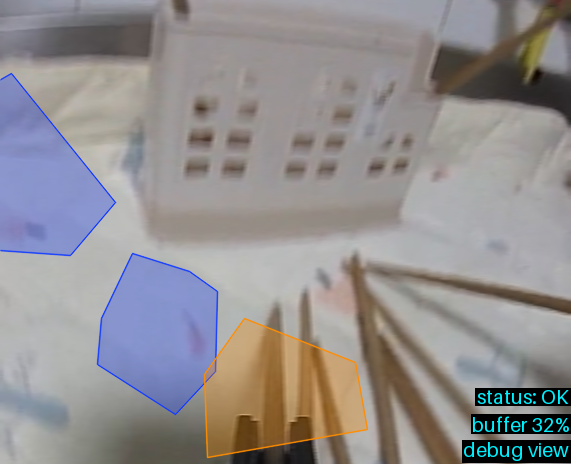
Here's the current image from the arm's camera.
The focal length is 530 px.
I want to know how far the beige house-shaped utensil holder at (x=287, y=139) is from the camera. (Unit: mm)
313
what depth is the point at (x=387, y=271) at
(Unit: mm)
351
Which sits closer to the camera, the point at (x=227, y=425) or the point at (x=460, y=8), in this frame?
point at (x=227, y=425)
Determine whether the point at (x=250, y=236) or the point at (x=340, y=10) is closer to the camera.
point at (x=250, y=236)
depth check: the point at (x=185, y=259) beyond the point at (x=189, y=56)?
yes
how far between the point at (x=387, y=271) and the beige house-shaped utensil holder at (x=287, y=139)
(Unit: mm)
112
